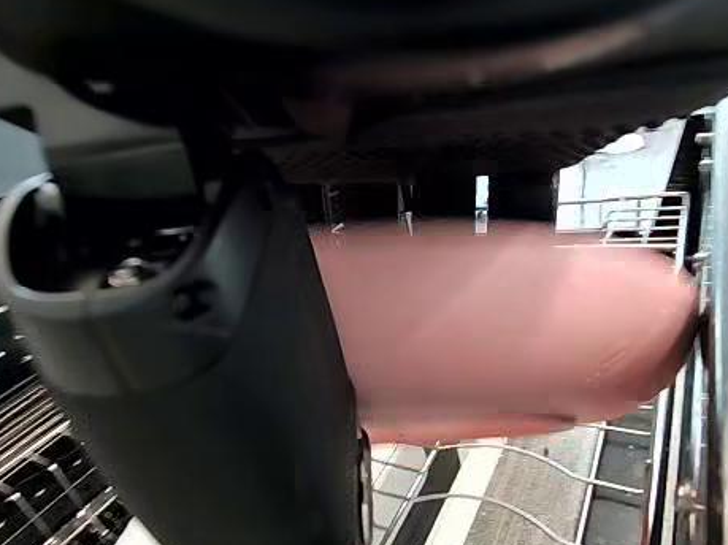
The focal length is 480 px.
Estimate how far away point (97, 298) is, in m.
0.05
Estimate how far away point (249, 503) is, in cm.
6.3
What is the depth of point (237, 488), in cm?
6.1
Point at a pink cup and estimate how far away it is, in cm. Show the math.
Pixel: (508, 327)
Edges: (504, 230), (510, 436)
Size in the image = √((510 - 504)² + (436 - 230)²) = 206 px
Physical size ≈ 3.9 cm
Distance = focal length × physical size / size in the image = 480 × 3.9 / 206 = 9.1 cm
